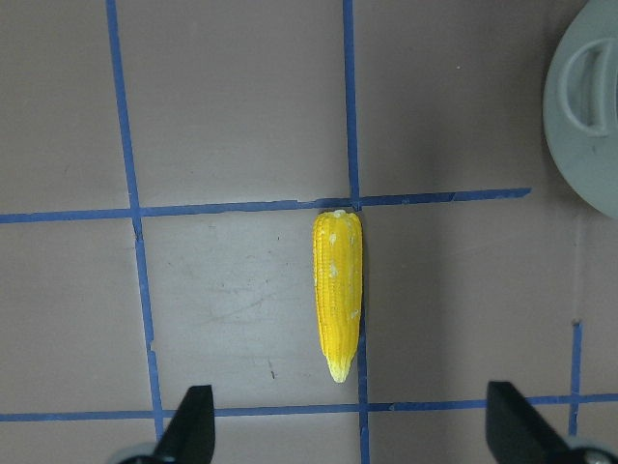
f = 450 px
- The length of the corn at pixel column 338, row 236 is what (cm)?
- 18.1 centimeters
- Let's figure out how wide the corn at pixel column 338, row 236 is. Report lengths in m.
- 0.046 meters
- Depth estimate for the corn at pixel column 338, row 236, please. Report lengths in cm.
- 43.1 centimeters
